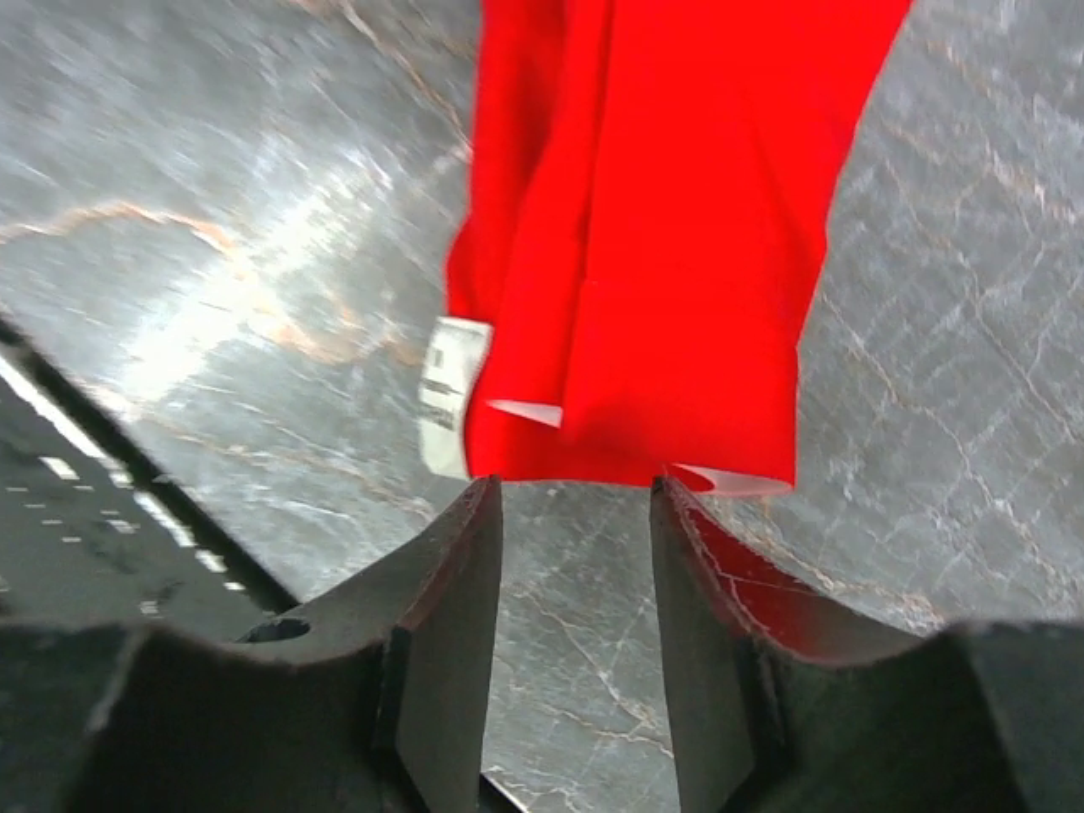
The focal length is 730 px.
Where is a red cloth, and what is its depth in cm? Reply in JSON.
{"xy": [669, 109], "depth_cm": 14.9}
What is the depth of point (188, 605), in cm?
18.2
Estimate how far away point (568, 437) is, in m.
0.149
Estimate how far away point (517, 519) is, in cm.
19.5
